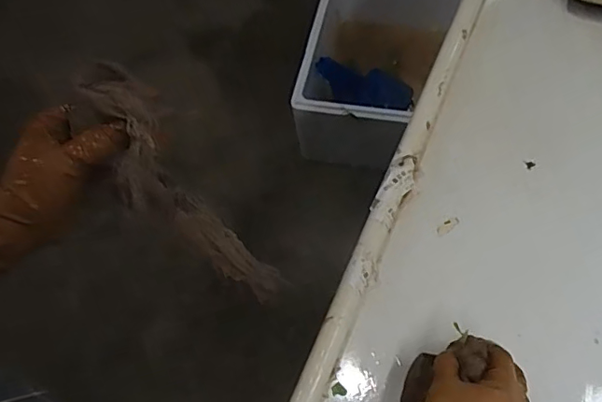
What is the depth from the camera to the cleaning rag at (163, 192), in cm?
46.3
